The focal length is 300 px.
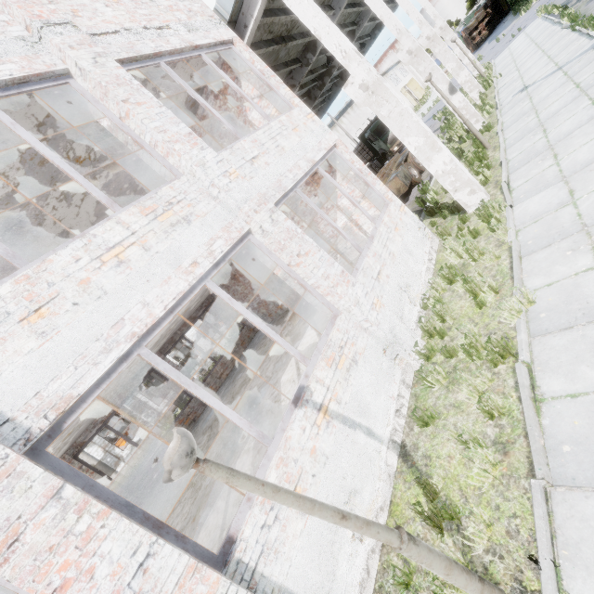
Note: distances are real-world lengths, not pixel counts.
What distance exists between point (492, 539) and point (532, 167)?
818cm

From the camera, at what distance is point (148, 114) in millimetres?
4613

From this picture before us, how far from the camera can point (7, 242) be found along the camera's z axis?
6367 millimetres

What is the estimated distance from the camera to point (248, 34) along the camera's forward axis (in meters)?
7.79

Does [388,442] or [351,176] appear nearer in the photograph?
[388,442]

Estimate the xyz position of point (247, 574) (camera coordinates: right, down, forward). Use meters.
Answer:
(-0.51, 2.85, 3.05)

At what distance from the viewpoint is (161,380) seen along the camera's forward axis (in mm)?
29359

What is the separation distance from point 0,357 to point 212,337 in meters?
37.4

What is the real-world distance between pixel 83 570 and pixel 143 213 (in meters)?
3.76

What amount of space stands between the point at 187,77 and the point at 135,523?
356 inches

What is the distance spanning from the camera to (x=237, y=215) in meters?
5.00

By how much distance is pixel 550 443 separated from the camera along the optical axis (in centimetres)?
322

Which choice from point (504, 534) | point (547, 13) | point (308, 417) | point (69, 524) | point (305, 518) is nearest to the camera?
point (69, 524)

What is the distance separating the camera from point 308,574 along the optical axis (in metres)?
3.34

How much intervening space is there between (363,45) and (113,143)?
2040 cm

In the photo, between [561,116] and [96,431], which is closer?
[561,116]

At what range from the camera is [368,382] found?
5004 mm

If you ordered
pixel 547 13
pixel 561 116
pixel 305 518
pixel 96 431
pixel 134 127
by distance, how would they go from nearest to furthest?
pixel 305 518 < pixel 134 127 < pixel 561 116 < pixel 96 431 < pixel 547 13

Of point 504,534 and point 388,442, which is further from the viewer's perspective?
point 388,442

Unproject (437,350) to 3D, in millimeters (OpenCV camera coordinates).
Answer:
(2639, 1002, 5574)

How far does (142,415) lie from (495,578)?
3162 centimetres

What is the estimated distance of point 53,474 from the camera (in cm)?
253

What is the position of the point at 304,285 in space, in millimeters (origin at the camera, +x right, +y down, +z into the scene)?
(141, -208, 5324)
